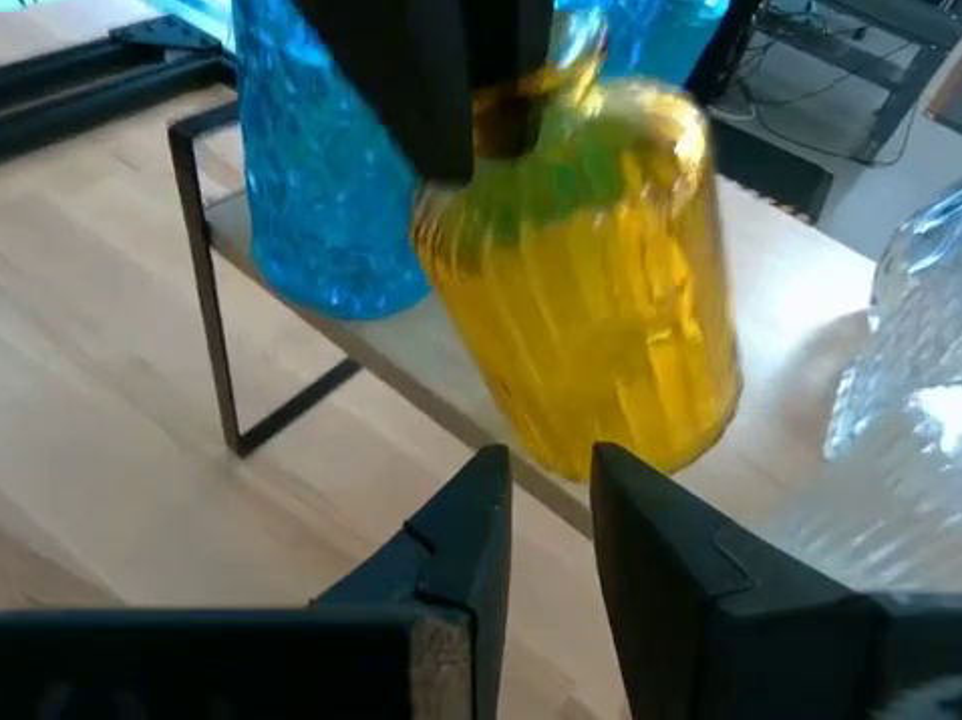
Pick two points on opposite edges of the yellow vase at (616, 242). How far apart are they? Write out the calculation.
True size ≈ 5.7 cm
Opposite edges: (424, 267), (720, 229)
Size in the image = √((720 − 424)² + (267 − 229)²) = 298 px
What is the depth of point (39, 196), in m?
0.416
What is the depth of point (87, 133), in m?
0.466
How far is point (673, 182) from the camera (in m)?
0.112
